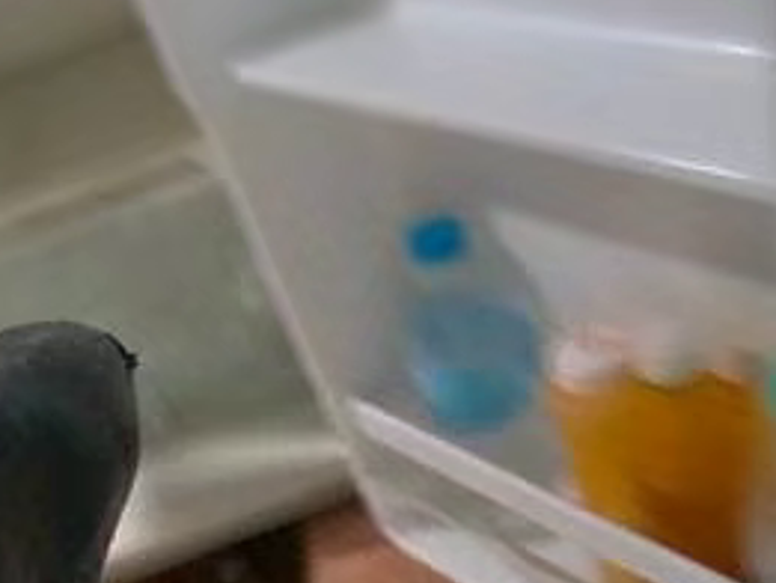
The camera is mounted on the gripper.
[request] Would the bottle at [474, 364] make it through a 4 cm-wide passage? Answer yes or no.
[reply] no
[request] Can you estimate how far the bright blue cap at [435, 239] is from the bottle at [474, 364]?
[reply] about 7.5 cm
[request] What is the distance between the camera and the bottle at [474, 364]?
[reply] about 64.4 cm
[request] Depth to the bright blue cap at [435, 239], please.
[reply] about 61.2 cm
